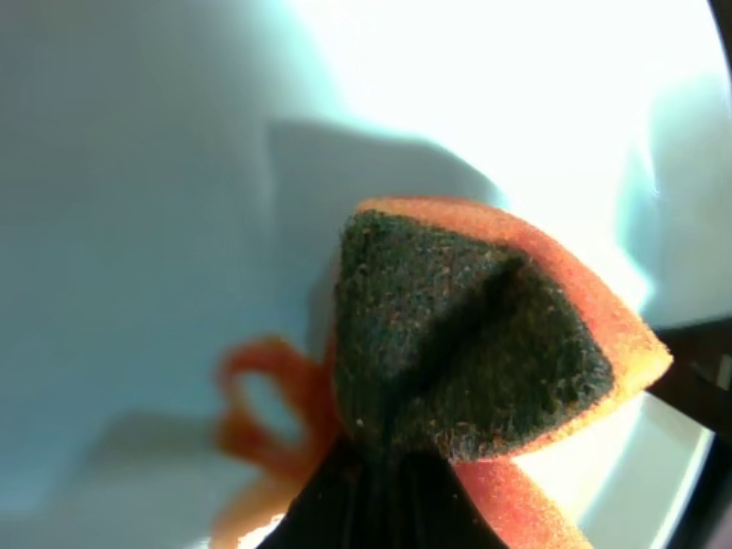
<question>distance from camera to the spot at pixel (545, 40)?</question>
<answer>108 millimetres</answer>
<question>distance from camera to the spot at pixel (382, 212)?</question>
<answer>84 millimetres</answer>
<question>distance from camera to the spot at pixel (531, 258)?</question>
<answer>84 millimetres</answer>
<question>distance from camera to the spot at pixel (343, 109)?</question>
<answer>90 millimetres</answer>
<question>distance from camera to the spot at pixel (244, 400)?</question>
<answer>89 millimetres</answer>
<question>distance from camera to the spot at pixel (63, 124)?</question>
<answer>71 millimetres</answer>
